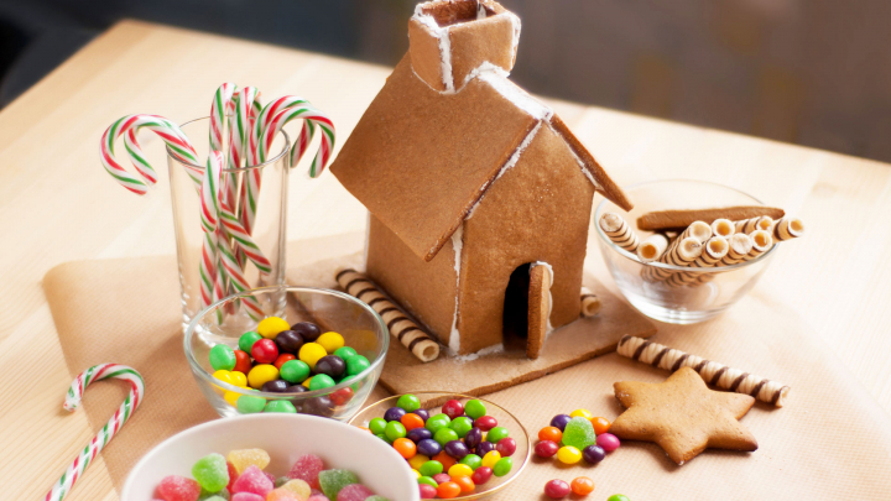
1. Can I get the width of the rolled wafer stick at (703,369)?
1.2 centimetres.
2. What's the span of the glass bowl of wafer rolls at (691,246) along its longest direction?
13.3 centimetres.
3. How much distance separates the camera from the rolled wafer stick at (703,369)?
87.3 centimetres.
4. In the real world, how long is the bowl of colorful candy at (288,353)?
12.2 centimetres.
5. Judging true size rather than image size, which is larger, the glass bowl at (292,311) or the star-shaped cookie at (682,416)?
The glass bowl.
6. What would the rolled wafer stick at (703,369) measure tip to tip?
11.3 centimetres.
